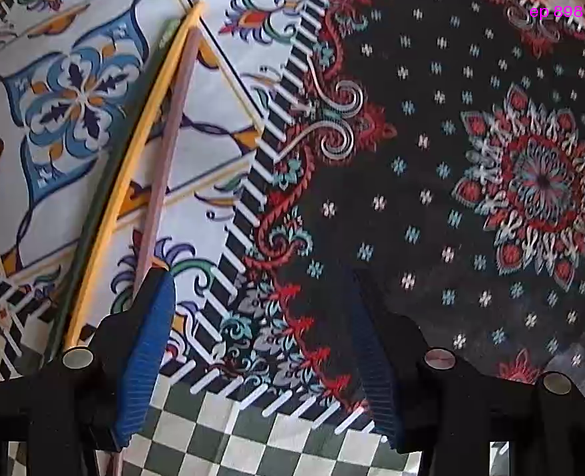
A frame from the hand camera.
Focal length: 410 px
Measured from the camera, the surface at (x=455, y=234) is 17.9 centimeters away.
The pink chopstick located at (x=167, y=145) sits 17.5 centimeters from the camera.
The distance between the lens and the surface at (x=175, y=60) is 18.7 centimeters.
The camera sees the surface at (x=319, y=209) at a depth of 17.9 centimeters.
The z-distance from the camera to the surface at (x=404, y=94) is 19.3 centimeters.
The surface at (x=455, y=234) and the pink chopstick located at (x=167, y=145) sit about 13.7 centimeters from each other.
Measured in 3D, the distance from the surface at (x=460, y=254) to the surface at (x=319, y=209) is 6.8 centimeters.
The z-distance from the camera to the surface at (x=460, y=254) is 17.7 centimeters.
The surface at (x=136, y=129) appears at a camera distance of 18.1 centimeters.
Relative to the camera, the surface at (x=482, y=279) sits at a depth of 17.5 centimeters.
